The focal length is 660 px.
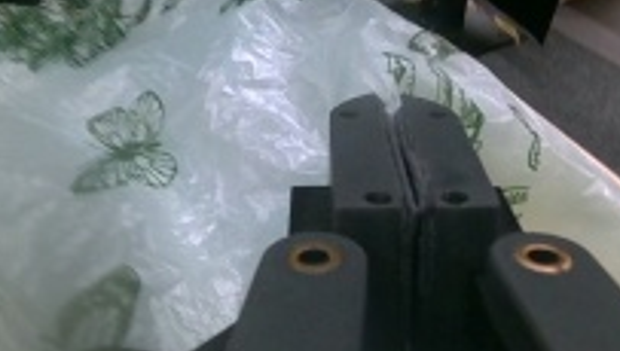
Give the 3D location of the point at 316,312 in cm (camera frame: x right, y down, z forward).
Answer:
(0.1, 1.3, 6.4)

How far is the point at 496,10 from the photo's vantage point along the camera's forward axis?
5.483 ft

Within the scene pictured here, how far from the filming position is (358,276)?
0.227ft

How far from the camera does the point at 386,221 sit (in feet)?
0.272

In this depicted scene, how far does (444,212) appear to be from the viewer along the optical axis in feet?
0.270

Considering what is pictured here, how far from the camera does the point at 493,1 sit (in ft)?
5.442

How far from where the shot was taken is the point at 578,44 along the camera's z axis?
180.5 cm

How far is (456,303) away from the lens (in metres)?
0.086

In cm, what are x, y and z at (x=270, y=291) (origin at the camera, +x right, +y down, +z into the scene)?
(-0.4, 1.1, 6.8)

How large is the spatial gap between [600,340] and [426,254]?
0.090 feet

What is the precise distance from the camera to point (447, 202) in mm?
85

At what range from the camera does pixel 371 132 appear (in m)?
0.105

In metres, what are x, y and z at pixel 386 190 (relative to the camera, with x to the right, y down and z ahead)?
(0.010, 0.002, 0.086)
